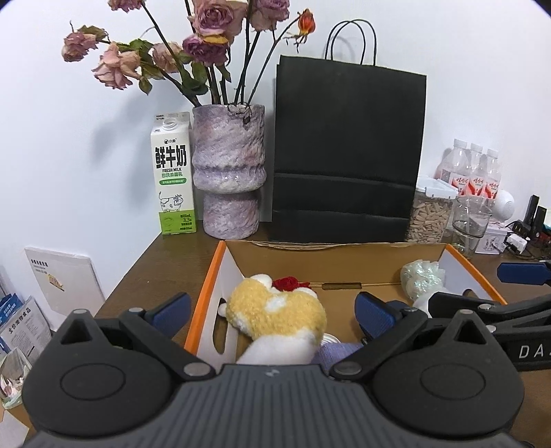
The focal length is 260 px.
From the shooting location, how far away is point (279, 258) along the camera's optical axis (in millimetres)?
334

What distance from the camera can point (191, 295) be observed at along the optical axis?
0.332 metres

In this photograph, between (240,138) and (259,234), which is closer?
(240,138)

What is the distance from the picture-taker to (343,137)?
388mm

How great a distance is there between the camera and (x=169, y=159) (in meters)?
0.427

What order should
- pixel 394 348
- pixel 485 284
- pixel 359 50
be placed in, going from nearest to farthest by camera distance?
pixel 394 348, pixel 485 284, pixel 359 50

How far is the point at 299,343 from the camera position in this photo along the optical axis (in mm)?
194

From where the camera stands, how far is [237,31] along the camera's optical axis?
10.42 inches

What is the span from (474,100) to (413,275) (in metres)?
0.482

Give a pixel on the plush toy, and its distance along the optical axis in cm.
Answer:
(279, 314), 21.1 cm

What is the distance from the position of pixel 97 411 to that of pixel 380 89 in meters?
0.461

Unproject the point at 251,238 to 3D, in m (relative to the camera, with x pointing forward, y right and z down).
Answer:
(0.482, -0.040, 0.014)

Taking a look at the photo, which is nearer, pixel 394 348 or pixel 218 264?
pixel 394 348

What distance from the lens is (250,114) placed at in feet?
1.215

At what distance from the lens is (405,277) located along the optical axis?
1.049 ft

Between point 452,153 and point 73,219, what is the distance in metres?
1.024

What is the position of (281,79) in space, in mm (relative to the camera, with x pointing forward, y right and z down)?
(357, 12, -239)

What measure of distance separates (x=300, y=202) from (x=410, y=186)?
0.660ft
